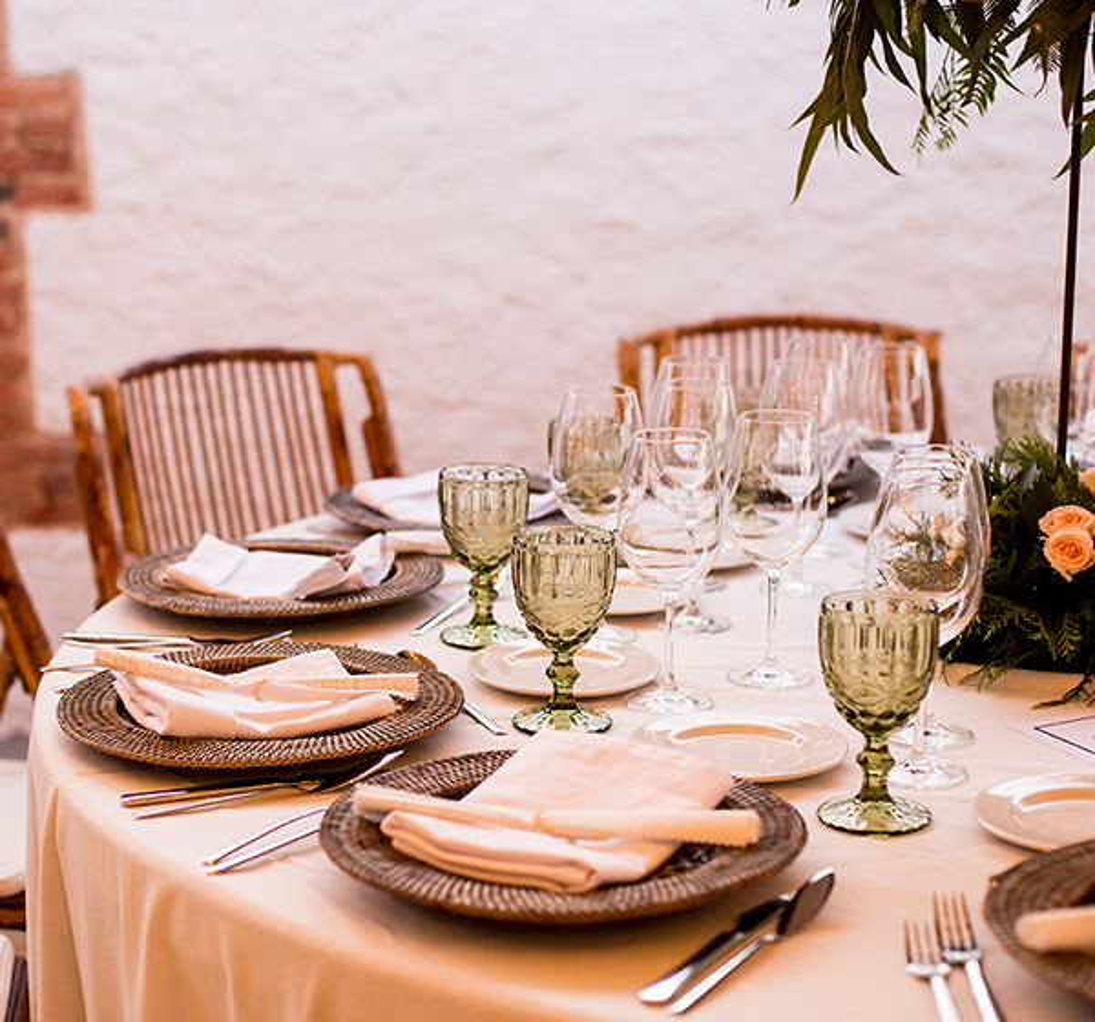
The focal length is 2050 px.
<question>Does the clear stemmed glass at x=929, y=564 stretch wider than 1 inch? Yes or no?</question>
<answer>yes</answer>
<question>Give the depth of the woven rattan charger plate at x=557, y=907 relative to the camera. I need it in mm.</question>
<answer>approx. 1200 millimeters</answer>
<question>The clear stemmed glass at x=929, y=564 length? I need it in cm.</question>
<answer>approx. 24.9 centimeters</answer>
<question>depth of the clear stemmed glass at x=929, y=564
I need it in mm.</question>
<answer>approx. 1514 millimeters</answer>
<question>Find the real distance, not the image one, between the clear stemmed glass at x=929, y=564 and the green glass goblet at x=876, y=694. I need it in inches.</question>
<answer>approx. 7.4 inches</answer>
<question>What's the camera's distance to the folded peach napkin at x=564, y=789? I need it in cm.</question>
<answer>approx. 135.1 centimeters</answer>
